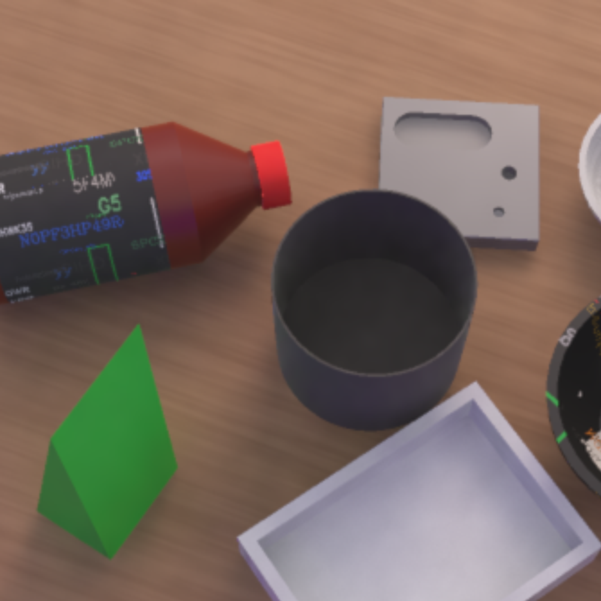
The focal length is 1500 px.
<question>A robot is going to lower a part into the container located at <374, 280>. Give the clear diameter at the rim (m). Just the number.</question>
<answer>0.085</answer>
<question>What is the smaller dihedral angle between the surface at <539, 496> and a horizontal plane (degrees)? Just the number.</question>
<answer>85</answer>
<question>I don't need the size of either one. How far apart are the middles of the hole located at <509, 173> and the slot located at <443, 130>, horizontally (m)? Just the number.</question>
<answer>0.038</answer>
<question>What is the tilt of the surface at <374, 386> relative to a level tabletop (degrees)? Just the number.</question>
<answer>90</answer>
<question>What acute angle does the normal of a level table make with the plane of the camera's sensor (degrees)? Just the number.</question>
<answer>66</answer>
